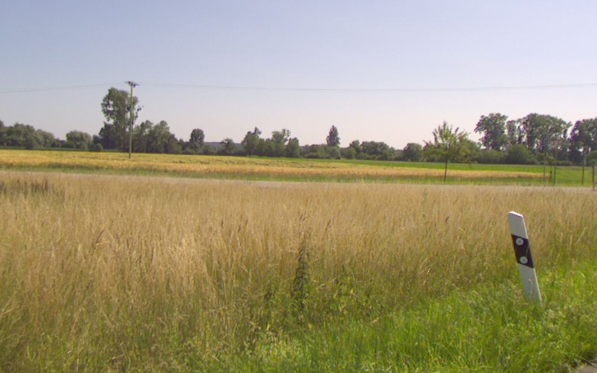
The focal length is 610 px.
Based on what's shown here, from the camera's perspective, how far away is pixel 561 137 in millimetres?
32048

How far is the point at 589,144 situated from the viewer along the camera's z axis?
194 ft

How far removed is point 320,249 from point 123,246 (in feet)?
7.98

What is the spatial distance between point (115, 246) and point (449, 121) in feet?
137

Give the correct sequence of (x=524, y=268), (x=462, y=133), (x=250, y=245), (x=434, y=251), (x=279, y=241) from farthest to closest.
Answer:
1. (x=462, y=133)
2. (x=524, y=268)
3. (x=434, y=251)
4. (x=279, y=241)
5. (x=250, y=245)

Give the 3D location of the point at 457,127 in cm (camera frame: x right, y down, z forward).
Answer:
(1148, -420, 4731)

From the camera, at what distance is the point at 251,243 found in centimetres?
681

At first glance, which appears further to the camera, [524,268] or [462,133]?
[462,133]

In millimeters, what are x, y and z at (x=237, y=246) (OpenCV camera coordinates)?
(-711, 653, 6934)

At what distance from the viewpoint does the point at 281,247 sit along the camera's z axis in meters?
7.22

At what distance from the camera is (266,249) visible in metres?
8.09

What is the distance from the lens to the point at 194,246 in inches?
276

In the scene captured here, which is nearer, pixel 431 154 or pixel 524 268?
pixel 524 268

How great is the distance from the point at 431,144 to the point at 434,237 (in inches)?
1560

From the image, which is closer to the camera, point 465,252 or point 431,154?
point 465,252

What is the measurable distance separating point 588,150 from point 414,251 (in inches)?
2213

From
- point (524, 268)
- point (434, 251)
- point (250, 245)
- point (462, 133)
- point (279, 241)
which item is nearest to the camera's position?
point (250, 245)

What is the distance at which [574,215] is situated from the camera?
11327 mm

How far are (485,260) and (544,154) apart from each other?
1800 inches

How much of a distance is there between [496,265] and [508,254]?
1.07 m

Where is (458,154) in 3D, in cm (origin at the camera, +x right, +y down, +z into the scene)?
(1111, -224, 4584)

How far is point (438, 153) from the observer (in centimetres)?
4705

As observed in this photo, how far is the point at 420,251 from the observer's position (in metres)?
7.22
